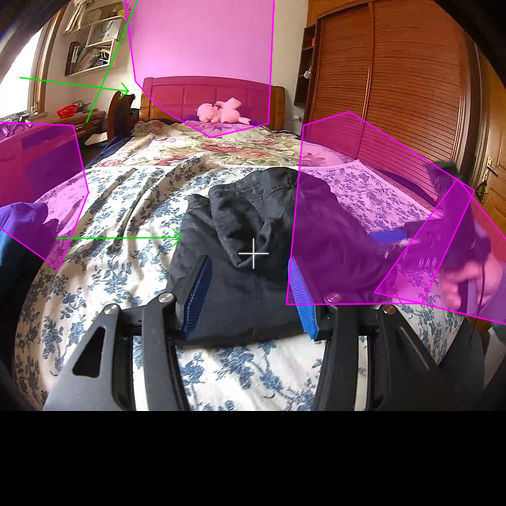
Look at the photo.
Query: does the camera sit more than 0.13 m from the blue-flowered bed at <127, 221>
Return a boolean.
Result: true
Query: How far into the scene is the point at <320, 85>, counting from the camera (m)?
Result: 1.388
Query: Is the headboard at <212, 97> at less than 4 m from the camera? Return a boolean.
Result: true
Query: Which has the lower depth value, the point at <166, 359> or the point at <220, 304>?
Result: point at <166, 359>
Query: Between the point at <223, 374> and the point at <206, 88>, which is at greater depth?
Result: point at <206, 88>
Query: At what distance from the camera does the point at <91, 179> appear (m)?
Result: 0.475
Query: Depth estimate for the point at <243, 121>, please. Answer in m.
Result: 1.549
